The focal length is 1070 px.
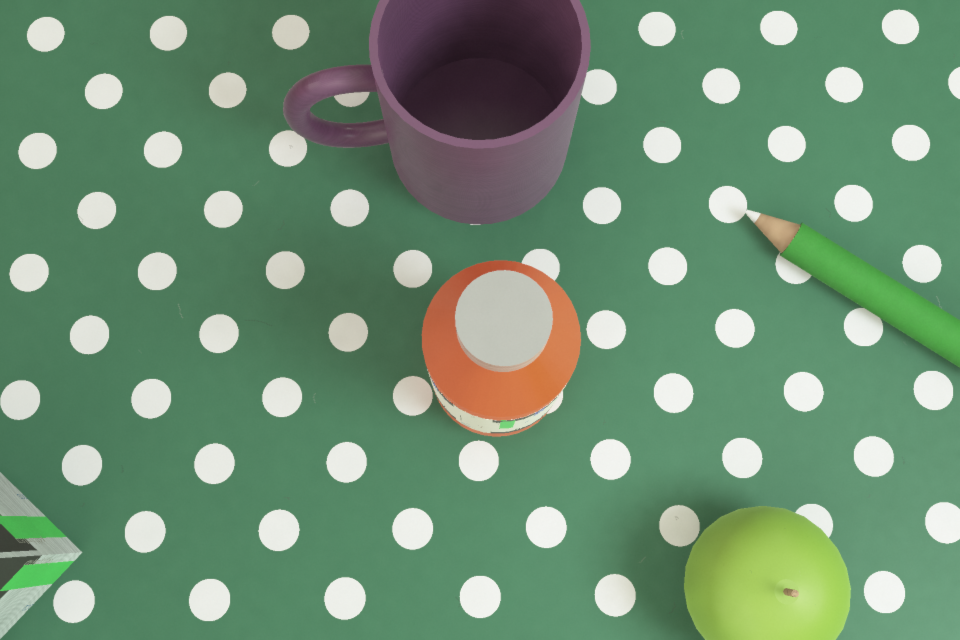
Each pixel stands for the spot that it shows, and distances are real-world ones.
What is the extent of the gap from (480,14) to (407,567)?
0.222 meters

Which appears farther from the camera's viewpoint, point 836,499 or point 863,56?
point 863,56

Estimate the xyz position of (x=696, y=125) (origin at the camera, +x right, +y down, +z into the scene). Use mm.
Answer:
(94, -84, 463)

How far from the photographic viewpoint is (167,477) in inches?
17.09

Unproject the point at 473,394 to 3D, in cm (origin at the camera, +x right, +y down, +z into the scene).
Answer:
(-0.2, 2.4, 35.3)

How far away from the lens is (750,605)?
374 millimetres

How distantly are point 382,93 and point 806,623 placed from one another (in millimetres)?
235

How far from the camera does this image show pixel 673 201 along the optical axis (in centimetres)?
45.7

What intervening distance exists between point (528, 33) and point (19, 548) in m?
0.270

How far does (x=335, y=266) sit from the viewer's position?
45.1 centimetres

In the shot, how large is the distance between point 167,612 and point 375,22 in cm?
24.1

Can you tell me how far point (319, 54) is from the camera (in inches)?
18.46

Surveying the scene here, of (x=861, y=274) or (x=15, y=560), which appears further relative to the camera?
(x=861, y=274)

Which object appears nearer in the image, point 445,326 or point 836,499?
point 445,326

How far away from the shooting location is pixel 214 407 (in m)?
0.440

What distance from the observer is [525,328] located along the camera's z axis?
328mm

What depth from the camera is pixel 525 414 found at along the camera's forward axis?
0.363 meters
